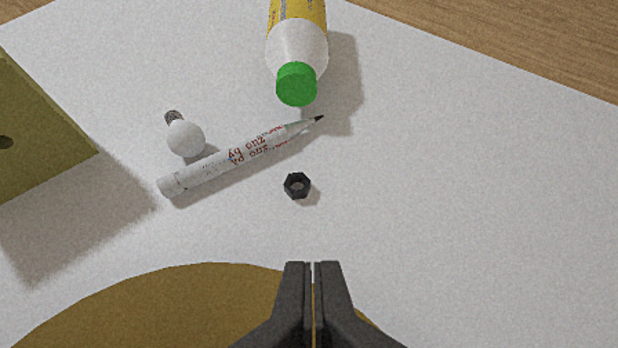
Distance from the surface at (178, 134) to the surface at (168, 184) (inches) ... 1.3in
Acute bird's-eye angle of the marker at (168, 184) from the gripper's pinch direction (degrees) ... 30°
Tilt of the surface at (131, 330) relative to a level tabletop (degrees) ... 8°
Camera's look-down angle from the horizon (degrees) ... 55°
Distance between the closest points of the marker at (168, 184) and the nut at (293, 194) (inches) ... 1.0in
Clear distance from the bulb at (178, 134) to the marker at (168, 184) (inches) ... 0.3in
